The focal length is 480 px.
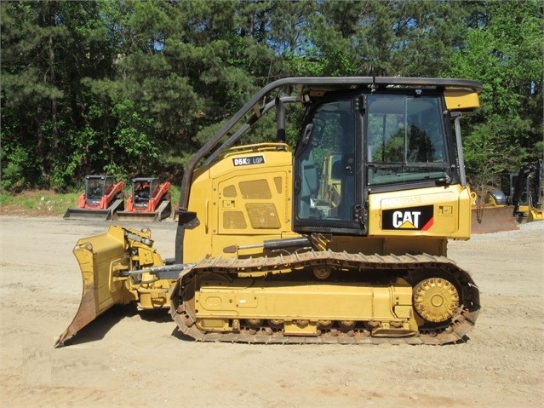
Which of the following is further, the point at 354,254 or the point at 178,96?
the point at 178,96

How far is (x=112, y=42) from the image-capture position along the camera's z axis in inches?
997

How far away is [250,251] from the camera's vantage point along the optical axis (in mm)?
5402

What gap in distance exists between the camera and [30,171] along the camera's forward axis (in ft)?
81.0

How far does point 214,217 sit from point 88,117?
907 inches

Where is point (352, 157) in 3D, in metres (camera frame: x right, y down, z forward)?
(0.83, -0.48, 4.96)

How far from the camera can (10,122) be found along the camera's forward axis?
989 inches

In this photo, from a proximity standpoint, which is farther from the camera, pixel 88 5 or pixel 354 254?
pixel 88 5

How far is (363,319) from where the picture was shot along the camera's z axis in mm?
4887

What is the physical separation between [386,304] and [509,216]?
11.0 metres

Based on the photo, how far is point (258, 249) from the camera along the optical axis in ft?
17.7

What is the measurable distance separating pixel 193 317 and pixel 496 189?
1799 cm

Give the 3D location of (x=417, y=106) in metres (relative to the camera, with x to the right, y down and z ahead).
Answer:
(1.49, -1.01, 4.96)

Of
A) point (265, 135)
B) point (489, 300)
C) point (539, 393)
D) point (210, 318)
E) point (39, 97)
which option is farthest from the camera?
point (39, 97)

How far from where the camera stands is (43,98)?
922 inches

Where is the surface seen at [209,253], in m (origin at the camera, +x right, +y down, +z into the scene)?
(-0.70, 0.56, 5.48)

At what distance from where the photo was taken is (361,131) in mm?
4895

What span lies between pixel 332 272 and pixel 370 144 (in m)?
1.41

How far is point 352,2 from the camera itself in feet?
68.1

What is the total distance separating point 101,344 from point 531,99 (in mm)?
25750

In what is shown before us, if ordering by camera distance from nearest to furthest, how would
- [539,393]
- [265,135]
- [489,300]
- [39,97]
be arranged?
[539,393] < [489,300] < [265,135] < [39,97]

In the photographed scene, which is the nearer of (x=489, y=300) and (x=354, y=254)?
(x=354, y=254)

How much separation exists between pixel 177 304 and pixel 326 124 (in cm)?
245
